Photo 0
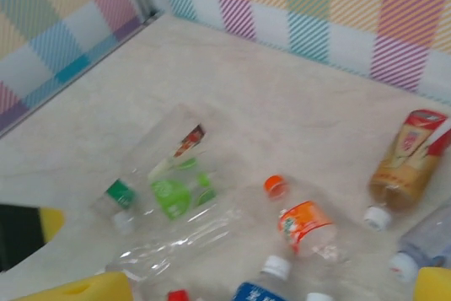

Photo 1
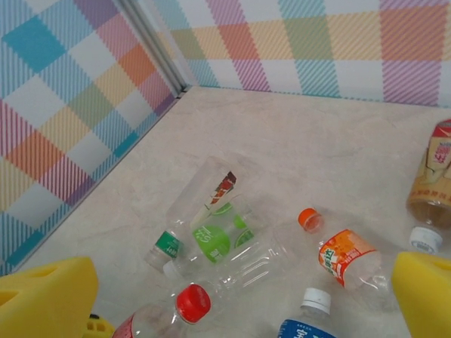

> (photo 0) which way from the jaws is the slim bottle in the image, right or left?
right
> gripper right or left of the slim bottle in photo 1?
left
